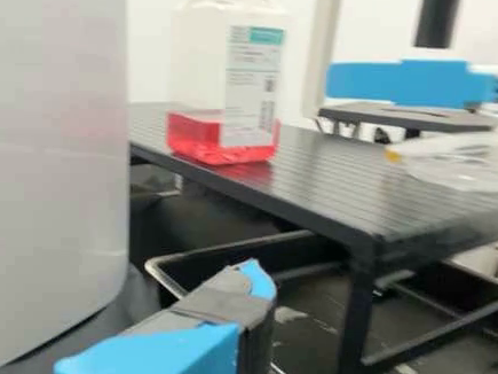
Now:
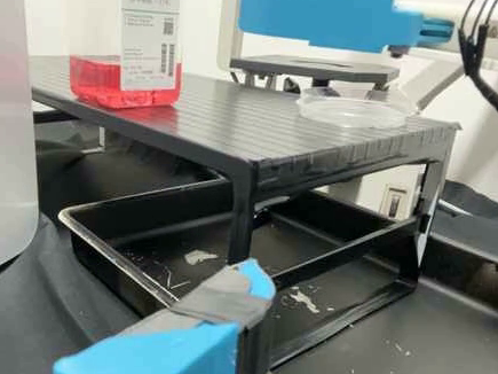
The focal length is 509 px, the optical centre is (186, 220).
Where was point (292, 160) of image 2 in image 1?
[420, 232]
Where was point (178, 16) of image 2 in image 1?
[278, 73]
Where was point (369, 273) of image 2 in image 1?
[481, 345]
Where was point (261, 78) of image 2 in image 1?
[347, 126]
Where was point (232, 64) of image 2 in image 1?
[321, 114]
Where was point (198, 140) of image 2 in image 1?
[309, 205]
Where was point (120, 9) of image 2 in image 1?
[225, 69]
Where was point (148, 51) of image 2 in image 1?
[248, 108]
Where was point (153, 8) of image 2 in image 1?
[256, 67]
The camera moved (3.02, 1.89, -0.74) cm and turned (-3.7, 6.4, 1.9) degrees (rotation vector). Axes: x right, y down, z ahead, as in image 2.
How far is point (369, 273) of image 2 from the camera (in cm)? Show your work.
Match in image 1: (481, 345)
Lens distortion: too large to triangulate
Depth by eye ≈ 48.5 cm
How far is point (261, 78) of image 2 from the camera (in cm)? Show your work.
Match in image 1: (347, 126)
Lens distortion: small
Without the rotation = (347, 126) rotated by (3.7, -6.4, -1.9) degrees = (284, 90)
Shift in x = 284 − 261 = 23 px
Pixels from centre = 284 − 186 = 98 px
Depth = (focal length × move right − pixels from centre × move ahead) ÷ shift = (509 × 3.02 − 98 × (-0.74)) ÷ 23 = (1537.18 − (-72.52)) ÷ 23 = 1609.7 ÷ 23 = 70.0 cm
